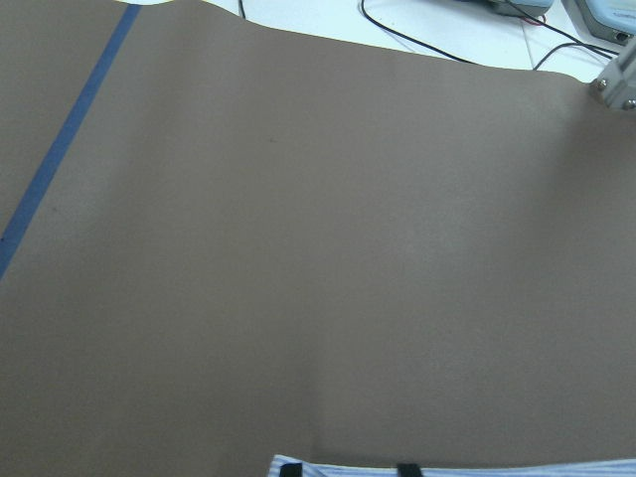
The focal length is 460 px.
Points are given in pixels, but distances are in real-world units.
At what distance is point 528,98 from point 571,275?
15.4 centimetres

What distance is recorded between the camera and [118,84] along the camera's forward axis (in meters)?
0.30

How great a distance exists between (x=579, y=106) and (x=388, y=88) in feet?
0.50

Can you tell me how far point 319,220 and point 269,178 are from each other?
0.04 m

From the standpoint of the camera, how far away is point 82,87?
11.62 inches

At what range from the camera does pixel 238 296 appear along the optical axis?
0.23 metres

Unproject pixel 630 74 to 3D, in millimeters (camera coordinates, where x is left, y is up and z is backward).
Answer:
(-226, 121, -332)

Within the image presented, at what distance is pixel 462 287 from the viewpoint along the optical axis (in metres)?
0.26

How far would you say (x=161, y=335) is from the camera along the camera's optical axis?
21.8cm

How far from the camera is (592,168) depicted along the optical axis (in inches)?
12.77

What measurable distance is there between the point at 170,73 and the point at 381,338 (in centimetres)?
22.5

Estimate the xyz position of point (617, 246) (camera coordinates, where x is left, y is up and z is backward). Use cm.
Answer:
(-18.8, -0.4, -28.9)

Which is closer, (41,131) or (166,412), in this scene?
(166,412)

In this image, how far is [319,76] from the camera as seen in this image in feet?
1.09

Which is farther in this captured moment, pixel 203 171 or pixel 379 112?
pixel 379 112

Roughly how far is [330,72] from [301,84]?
0.03m

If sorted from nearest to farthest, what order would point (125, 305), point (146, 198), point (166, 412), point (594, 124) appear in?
point (166, 412) < point (125, 305) < point (146, 198) < point (594, 124)

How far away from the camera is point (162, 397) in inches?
8.02

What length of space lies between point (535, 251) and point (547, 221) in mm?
28

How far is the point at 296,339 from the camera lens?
8.92 inches

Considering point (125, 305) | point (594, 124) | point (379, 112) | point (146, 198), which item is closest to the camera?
point (125, 305)

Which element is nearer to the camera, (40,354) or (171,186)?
(40,354)

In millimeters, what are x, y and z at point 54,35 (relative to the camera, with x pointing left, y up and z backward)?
(182, 142, -317)
